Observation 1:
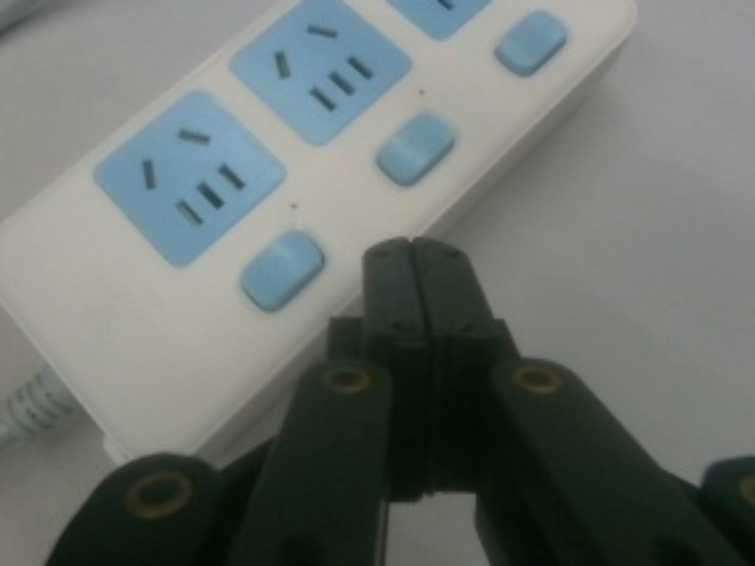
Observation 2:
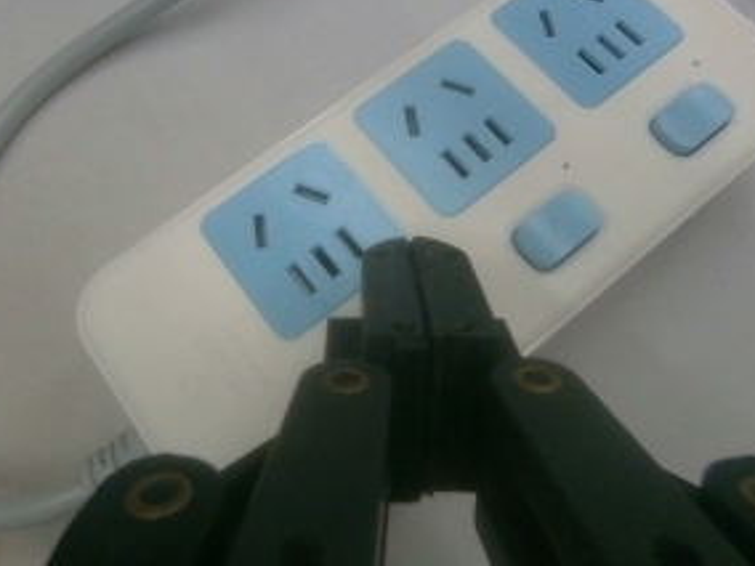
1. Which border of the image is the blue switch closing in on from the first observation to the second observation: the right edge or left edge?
Right edge.
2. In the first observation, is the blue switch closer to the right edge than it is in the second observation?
No.
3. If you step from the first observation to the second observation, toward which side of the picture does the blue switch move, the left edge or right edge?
Right edge.
